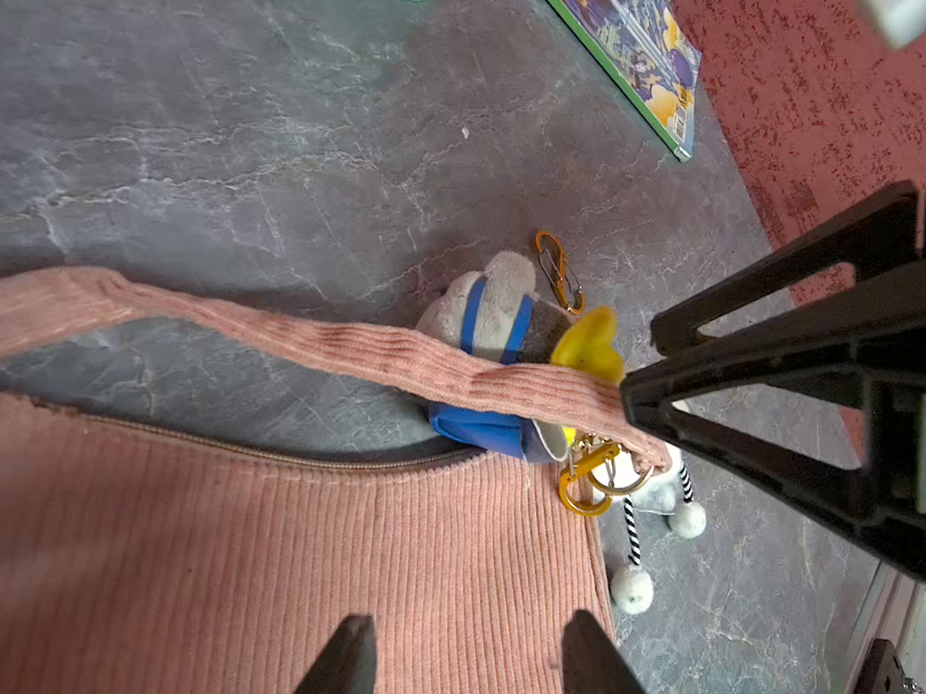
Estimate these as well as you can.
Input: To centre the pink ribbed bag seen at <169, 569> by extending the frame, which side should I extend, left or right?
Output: left
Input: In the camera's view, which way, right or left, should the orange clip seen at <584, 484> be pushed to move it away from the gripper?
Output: right
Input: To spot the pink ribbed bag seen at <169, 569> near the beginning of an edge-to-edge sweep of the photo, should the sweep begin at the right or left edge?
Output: left
